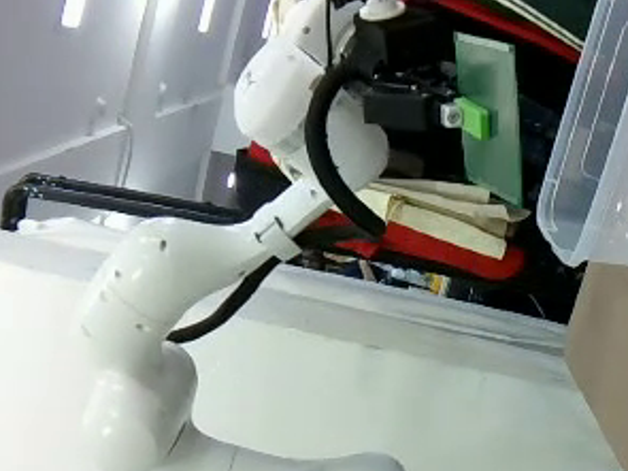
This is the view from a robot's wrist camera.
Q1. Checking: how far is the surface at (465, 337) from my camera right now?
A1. Maybe 205.9 centimeters.

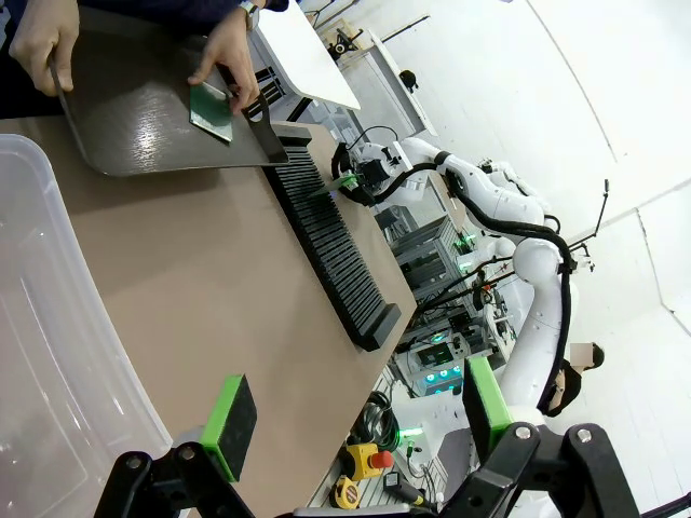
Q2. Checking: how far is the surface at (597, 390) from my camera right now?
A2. Maybe 345.7 centimeters.

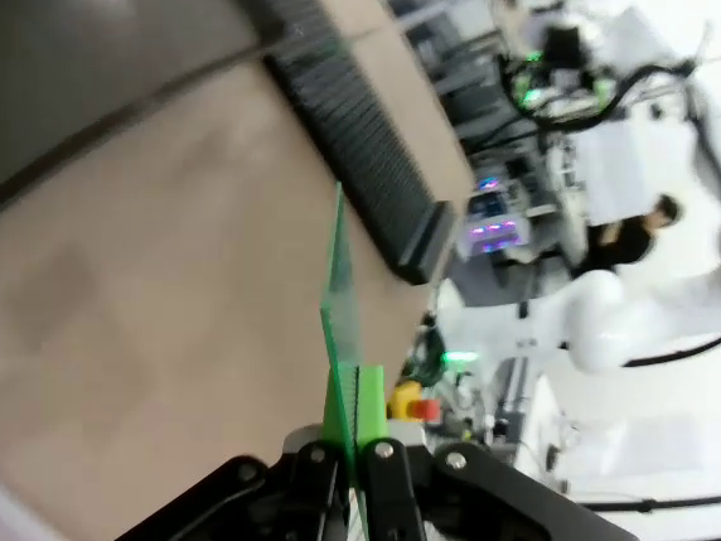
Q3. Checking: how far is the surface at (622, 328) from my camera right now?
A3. Maybe 72.3 centimeters.

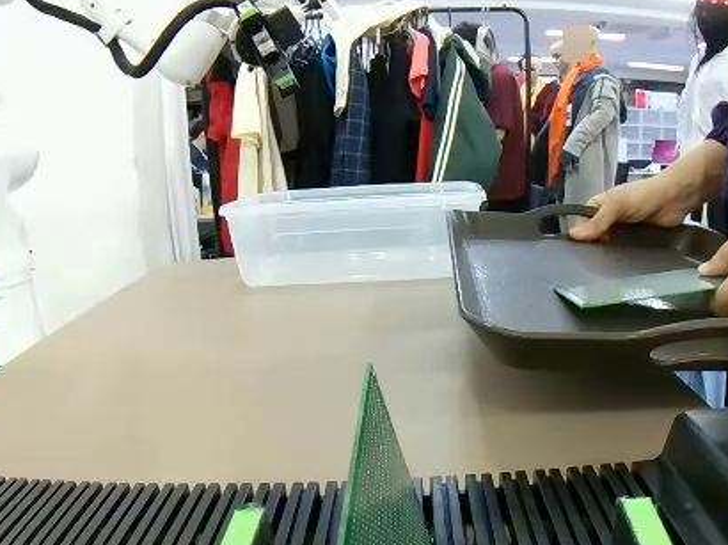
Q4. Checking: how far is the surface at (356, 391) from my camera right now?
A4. Maybe 44.0 centimeters.

